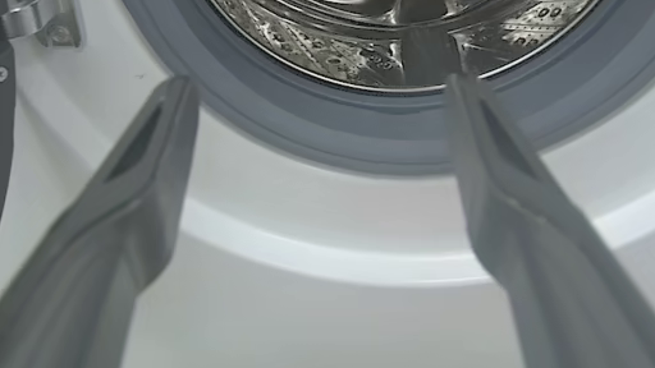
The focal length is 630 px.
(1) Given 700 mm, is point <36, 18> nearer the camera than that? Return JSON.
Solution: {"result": true}
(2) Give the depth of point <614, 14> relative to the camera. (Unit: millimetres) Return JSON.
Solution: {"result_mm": 375}
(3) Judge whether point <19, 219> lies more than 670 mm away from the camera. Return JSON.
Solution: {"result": false}
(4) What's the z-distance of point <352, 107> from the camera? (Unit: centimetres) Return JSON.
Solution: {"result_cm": 44.1}
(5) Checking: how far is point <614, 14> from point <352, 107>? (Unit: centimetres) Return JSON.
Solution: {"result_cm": 18.0}
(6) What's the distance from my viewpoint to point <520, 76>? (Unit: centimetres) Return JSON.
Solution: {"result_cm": 43.1}
